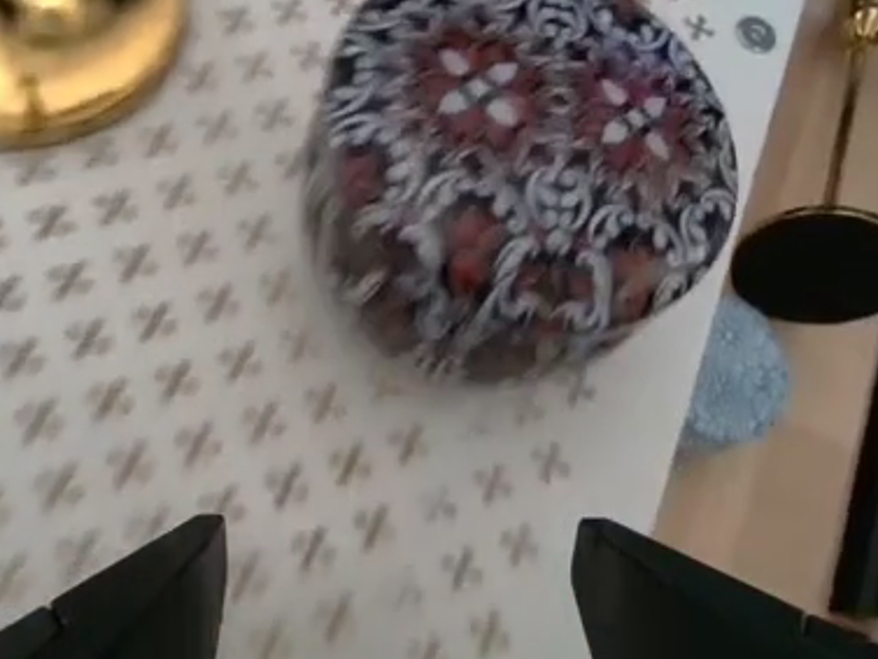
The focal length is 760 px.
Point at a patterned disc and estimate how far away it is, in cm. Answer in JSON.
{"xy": [520, 152], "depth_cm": 10.1}
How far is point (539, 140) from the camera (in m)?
0.102
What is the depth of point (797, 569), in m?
0.315
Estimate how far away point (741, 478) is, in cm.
32.1
